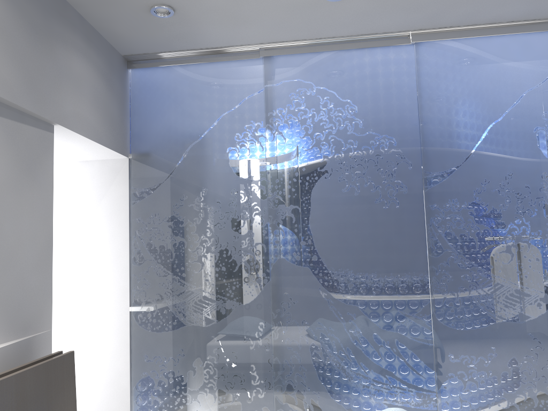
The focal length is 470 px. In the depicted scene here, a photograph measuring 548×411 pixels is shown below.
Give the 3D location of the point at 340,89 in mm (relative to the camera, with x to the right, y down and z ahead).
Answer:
(467, -819, 3354)

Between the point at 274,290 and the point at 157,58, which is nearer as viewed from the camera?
the point at 274,290

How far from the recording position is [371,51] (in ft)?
11.0

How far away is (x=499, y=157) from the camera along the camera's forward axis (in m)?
3.16

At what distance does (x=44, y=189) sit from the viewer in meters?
2.49

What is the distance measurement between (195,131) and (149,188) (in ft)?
1.75

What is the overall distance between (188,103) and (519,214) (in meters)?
2.42

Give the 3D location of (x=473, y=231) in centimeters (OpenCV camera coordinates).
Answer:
(132, 17, 313)

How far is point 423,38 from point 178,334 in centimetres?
269

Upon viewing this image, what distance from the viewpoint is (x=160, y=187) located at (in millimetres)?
3481

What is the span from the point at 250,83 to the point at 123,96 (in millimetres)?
943

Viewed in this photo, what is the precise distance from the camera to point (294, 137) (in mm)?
3364

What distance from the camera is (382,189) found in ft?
10.7

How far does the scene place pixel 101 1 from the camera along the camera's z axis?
9.05 ft

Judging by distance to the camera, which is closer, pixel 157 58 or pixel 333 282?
pixel 333 282

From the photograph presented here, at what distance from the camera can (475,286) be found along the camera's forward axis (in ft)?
10.2

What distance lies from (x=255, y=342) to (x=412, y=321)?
3.53 ft

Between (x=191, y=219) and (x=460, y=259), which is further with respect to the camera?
(x=191, y=219)

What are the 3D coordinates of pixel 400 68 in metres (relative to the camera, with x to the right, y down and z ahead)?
(0.88, -0.96, 3.31)

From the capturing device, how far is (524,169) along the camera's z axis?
10.3 ft

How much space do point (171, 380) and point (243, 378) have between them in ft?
1.69
